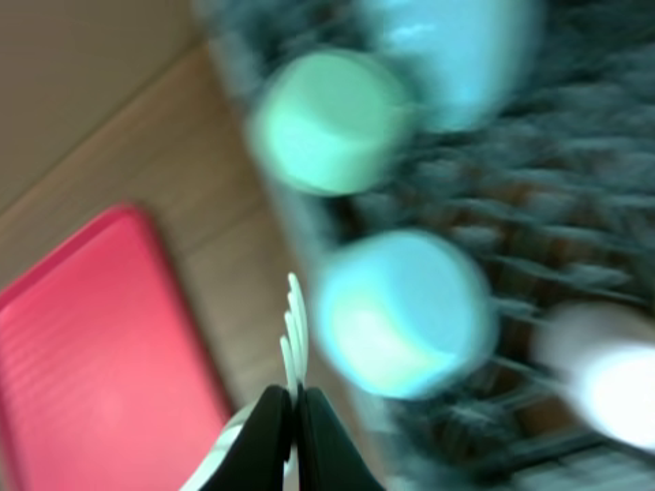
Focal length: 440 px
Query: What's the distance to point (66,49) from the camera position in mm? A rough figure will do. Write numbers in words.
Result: four hundred forty-two millimetres
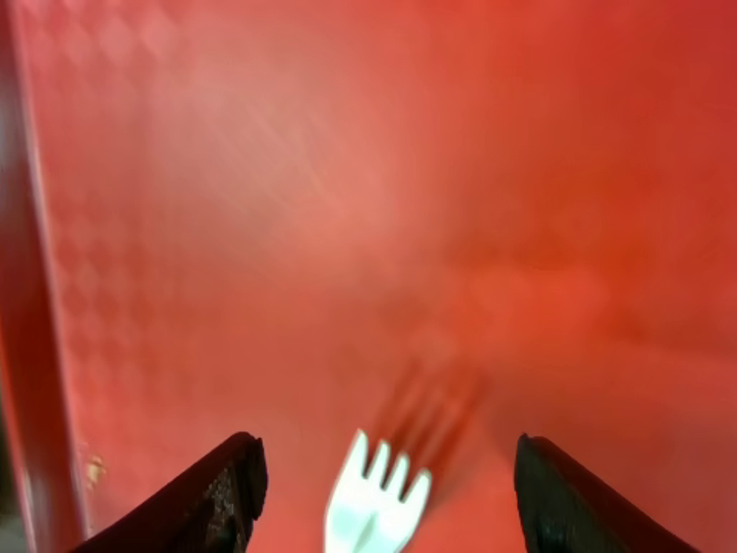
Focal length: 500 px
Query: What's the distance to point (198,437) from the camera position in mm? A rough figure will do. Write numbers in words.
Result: one hundred eighty millimetres
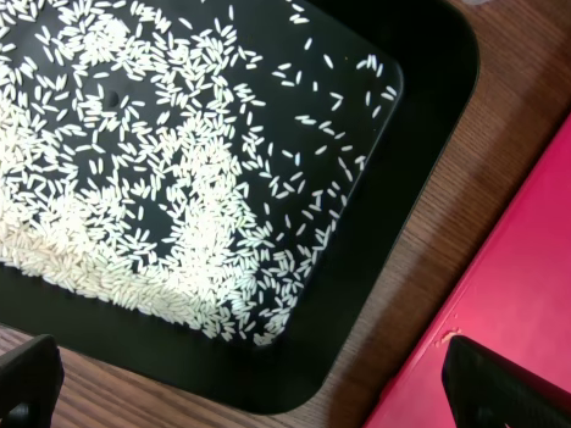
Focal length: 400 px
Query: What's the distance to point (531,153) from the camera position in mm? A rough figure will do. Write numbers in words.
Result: two hundred thirty-three millimetres
